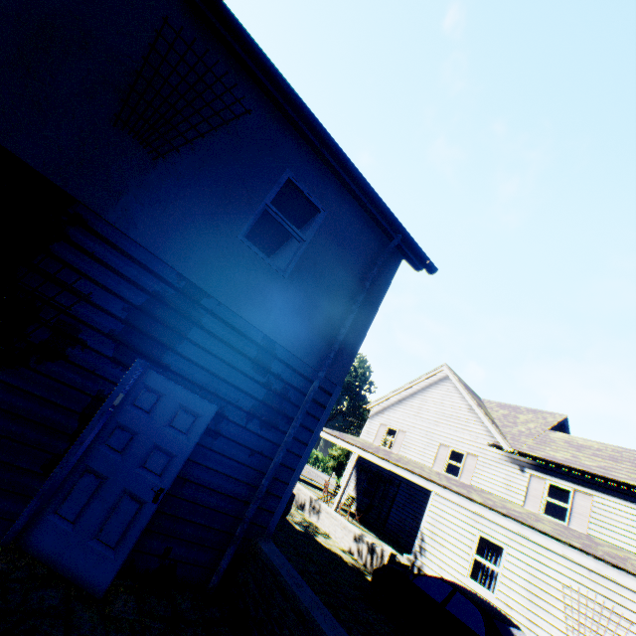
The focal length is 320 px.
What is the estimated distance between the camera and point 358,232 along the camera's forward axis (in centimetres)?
635

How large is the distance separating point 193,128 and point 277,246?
377 inches

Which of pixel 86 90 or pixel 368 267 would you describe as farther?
pixel 368 267

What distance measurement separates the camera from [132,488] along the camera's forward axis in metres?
3.70

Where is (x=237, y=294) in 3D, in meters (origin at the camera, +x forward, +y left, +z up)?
(4.89, 1.25, 0.36)

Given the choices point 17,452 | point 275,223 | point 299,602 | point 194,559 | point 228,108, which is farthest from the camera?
point 275,223

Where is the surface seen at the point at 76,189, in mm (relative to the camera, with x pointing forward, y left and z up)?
(3787, 2882, 1533)

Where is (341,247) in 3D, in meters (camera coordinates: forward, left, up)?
(6.09, -0.45, 1.34)

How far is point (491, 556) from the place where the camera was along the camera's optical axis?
11102mm

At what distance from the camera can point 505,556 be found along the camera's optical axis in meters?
10.6

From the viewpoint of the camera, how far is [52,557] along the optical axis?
3.42 metres

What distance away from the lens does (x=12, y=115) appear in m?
3.48

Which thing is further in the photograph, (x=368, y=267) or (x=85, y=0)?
(x=368, y=267)

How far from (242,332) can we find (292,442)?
2.08m

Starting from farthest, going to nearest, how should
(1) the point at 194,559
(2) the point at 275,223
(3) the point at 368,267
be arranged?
(2) the point at 275,223
(3) the point at 368,267
(1) the point at 194,559

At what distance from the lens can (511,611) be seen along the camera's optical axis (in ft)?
32.0

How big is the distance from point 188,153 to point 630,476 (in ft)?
64.1

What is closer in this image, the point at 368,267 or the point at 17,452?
the point at 17,452

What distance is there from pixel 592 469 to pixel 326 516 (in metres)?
12.0

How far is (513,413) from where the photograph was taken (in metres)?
21.2

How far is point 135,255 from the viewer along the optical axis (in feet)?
13.5

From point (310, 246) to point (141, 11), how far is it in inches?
152

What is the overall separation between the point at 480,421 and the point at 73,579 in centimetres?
1986
